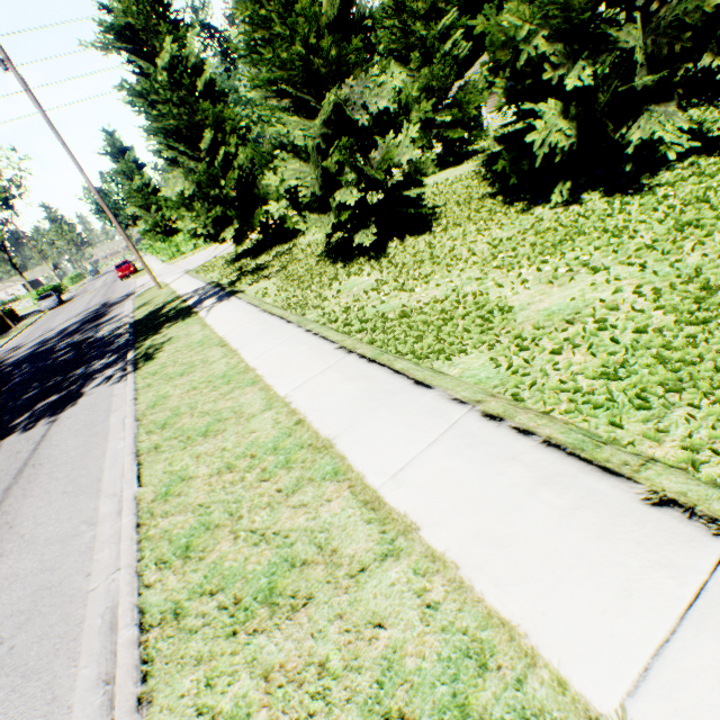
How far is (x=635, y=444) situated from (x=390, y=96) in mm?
7434

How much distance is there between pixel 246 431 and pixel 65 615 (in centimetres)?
218

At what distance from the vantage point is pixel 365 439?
3.48 metres

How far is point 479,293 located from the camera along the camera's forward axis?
17.9ft

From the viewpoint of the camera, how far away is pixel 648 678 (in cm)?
155

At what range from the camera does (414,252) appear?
8398 millimetres

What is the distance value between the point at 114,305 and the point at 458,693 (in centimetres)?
2496

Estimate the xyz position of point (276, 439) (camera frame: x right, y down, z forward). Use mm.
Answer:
(-930, 880, 3996)

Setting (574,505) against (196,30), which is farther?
(196,30)

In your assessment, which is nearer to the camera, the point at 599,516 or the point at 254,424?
the point at 599,516

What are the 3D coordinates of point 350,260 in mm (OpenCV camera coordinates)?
(-259, -2694, 9742)

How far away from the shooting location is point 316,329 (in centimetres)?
632

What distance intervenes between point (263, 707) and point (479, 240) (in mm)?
7725

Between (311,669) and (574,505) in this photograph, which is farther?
(574,505)

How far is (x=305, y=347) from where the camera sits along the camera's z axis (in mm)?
5863

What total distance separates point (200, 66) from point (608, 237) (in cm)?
1606

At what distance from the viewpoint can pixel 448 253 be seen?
7316 millimetres

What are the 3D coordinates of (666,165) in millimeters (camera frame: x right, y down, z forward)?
(6187, -3917, 7266)

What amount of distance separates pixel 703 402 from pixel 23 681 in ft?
18.1

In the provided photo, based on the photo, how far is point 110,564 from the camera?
3459 mm

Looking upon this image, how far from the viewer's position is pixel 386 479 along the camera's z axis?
2977 millimetres

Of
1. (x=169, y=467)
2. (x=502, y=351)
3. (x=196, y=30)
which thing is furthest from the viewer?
(x=196, y=30)

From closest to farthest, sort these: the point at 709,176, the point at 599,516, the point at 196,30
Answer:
the point at 599,516 → the point at 709,176 → the point at 196,30
